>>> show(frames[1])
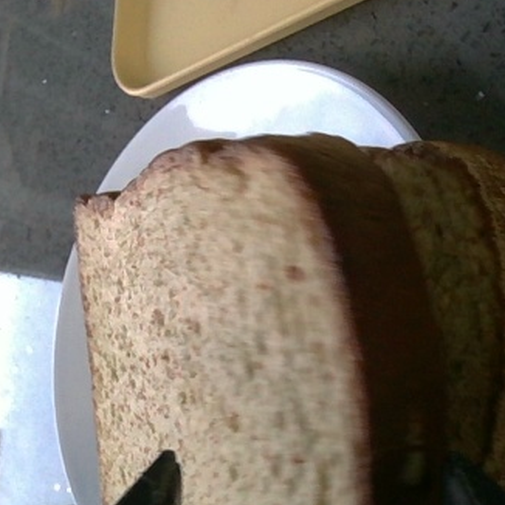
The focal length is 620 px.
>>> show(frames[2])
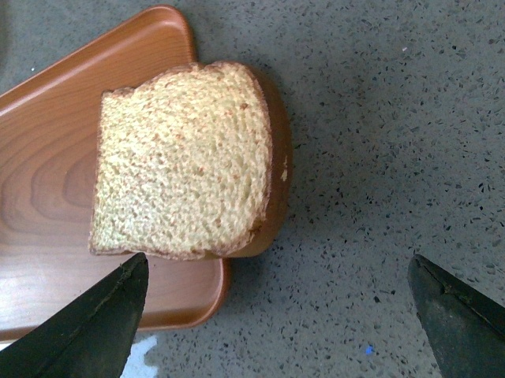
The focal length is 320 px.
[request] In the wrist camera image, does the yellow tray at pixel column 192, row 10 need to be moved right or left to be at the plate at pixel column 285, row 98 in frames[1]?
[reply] right
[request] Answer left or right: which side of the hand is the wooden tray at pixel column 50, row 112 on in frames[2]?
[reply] left
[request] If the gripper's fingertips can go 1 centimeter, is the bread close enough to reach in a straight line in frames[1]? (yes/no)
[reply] no
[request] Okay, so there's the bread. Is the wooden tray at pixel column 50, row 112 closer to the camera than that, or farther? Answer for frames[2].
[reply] farther
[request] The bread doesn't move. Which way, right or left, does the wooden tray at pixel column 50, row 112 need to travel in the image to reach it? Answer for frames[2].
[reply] right
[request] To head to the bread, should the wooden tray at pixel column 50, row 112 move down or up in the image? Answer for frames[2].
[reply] down
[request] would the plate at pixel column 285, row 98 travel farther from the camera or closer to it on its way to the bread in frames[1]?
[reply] closer
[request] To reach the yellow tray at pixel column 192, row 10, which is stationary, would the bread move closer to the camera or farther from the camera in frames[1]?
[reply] farther
